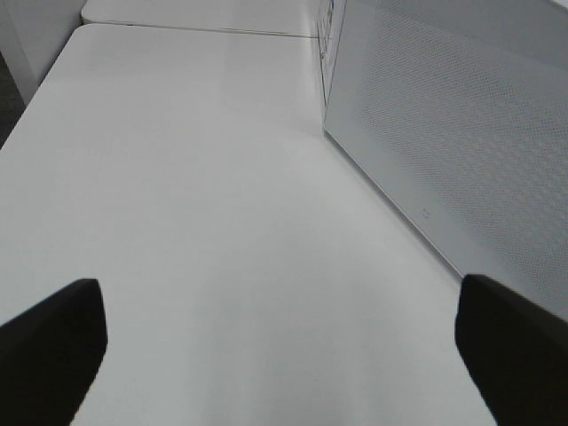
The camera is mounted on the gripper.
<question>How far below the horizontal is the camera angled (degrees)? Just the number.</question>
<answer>50</answer>
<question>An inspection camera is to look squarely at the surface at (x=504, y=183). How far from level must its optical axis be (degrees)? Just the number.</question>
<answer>1</answer>
